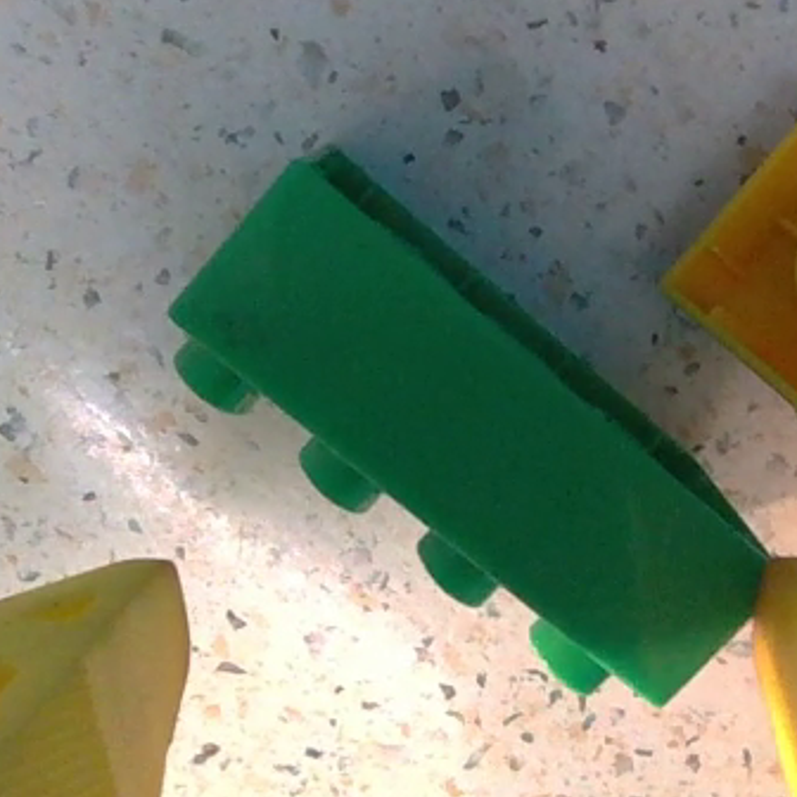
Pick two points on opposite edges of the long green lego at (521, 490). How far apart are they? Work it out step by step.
Real size ≈ 6.2 cm
Endpoints: (229, 237), (711, 655)
Apparent size = sqrt((711 - 229)^2 + (655 - 237)^2) = 638 px
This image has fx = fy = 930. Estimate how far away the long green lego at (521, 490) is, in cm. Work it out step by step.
Distance from the camera = focal length * real size / apparent size = 930 * 6.2 / 638 = 9.0 cm
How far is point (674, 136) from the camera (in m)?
0.11
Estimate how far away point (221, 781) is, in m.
0.13
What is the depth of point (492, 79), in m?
0.11
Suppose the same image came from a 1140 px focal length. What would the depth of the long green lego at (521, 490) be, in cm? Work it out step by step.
Distance from the camera = focal length * real size / apparent size = 1140 * 6.2 / 638 = 11.1 cm
